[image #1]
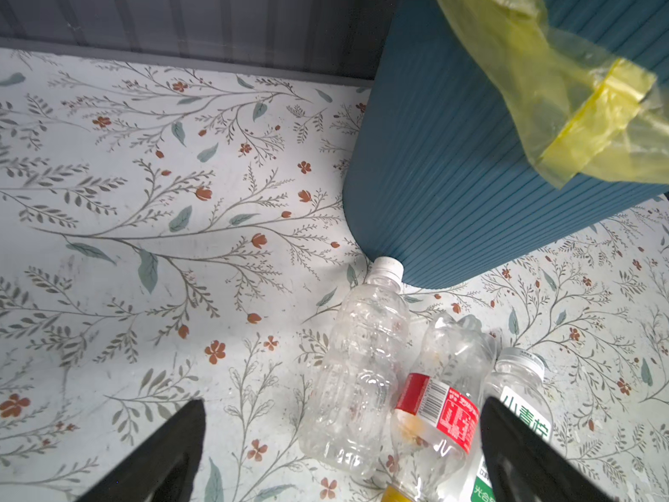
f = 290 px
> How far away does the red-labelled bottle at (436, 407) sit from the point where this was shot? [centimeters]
The camera is 21.8 cm from the red-labelled bottle at (436, 407).
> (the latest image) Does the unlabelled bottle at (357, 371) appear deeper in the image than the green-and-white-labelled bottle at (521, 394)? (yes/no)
no
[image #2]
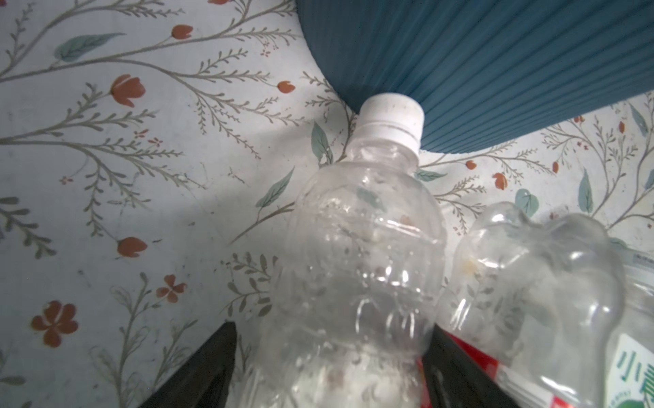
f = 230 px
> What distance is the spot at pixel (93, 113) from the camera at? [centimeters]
About 11.2 cm.
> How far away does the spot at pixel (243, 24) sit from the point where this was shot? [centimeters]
It's 13.4 cm away.
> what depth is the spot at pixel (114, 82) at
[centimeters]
I'd say 11.6 cm.
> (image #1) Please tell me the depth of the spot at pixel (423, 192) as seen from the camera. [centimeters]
It's roughly 20.4 cm from the lens.
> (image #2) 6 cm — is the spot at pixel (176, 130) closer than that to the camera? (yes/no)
no
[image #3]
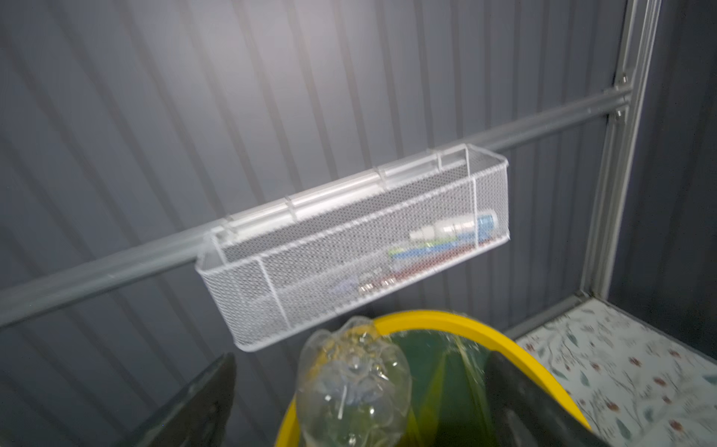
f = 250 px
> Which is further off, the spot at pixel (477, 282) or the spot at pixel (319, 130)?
The spot at pixel (477, 282) is further away.
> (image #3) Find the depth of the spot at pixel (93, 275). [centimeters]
Depth: 31.8 cm.
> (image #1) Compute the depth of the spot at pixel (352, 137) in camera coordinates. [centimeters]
Maybe 39.0 cm.
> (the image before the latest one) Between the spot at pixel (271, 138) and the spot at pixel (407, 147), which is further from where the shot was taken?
The spot at pixel (271, 138) is farther.
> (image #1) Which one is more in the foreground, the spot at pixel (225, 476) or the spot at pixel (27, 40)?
The spot at pixel (225, 476) sits closer.
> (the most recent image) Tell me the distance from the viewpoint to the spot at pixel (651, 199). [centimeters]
51.6 cm from the camera.
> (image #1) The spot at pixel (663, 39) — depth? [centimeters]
Roughly 9.3 cm from the viewpoint.
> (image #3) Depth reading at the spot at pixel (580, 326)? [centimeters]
I'd say 58.2 cm.
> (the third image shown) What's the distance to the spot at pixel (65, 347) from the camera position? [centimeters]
About 35.0 cm.
